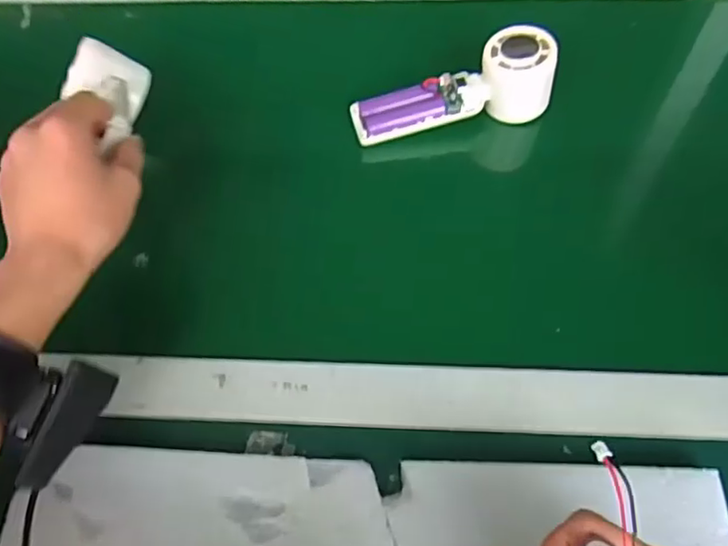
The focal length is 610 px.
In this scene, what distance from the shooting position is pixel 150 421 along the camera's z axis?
14.50 inches

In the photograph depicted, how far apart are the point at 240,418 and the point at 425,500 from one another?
126mm

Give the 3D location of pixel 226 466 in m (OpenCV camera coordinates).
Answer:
(-0.082, 0.115, 0.356)

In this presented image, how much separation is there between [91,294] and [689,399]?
0.409 m

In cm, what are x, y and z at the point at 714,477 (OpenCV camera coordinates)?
(19.4, 11.4, 34.0)

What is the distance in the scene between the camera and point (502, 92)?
0.494 meters

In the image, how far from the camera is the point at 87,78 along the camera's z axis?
46.7cm

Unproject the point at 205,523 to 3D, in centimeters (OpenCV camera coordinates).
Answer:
(-9.0, 14.2, 33.8)

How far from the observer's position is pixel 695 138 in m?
0.716

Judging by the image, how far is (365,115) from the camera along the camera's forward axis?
50.1 cm

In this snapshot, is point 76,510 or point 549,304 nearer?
point 76,510

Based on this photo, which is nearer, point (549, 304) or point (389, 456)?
point (389, 456)

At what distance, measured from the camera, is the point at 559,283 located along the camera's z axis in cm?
83.9

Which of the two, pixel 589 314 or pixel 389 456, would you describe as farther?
pixel 589 314

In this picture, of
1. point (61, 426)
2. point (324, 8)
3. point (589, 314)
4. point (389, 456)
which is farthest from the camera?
point (589, 314)

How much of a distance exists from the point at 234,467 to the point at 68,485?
0.314 feet

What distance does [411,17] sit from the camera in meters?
0.648

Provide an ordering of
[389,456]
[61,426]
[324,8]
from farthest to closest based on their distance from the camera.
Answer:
[324,8]
[389,456]
[61,426]

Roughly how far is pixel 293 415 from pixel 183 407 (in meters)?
0.070

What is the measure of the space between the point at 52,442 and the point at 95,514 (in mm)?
53

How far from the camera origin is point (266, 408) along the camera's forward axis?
1.258 ft

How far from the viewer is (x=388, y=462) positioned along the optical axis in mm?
359

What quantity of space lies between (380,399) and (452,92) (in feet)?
0.858
